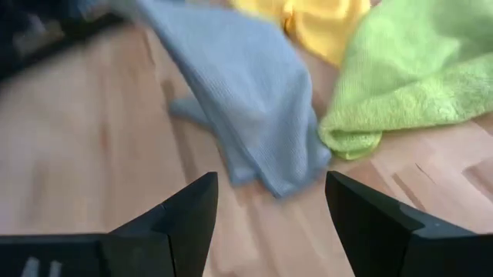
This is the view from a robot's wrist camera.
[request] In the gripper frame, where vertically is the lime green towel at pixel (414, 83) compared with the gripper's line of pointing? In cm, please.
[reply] up by 2.4
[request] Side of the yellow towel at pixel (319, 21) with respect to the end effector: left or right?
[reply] right
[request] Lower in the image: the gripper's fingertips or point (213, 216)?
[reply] point (213, 216)
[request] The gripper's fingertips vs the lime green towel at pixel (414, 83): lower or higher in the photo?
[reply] lower
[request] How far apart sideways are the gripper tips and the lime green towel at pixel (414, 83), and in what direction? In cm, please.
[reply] right by 13.9
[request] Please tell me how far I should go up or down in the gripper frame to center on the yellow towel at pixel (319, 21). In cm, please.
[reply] up by 8.5
